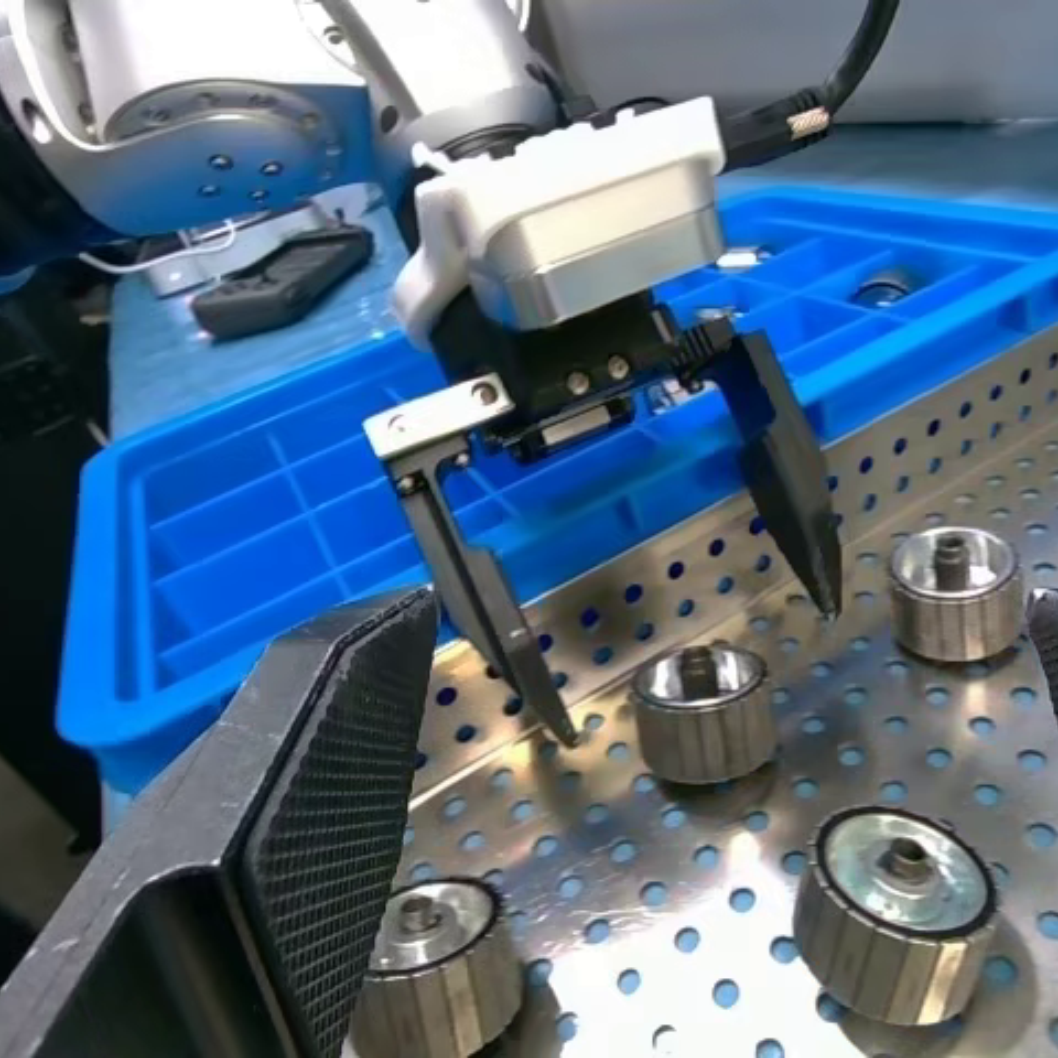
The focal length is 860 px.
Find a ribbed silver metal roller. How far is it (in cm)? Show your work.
Position in the image: (895, 904)
Endpoints: (871, 1016), (918, 817)
Apparent size = sqrt((918 - 871)^2 + (1016 - 817)^2) = 204 px
True size ≈ 3.6 cm
Distance from the camera = focal length * true size / apparent size = 860 * 3.6 / 204 = 15.2 cm
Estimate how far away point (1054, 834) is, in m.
0.18
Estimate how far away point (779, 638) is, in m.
0.24
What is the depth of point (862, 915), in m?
0.14
